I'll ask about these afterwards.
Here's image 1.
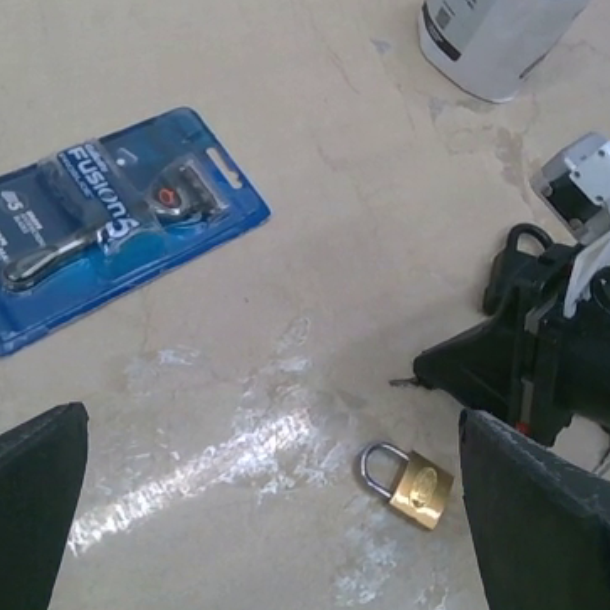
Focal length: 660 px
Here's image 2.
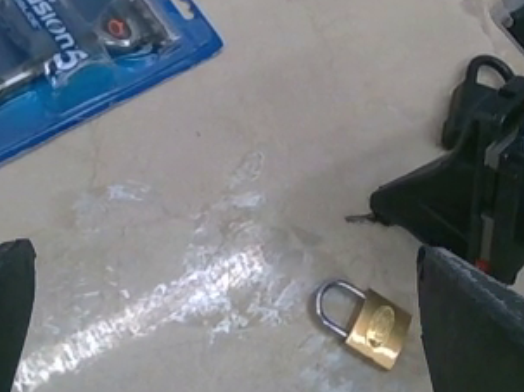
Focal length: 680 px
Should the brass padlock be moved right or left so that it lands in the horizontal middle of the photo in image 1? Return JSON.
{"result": "left"}
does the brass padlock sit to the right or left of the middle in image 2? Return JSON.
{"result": "right"}
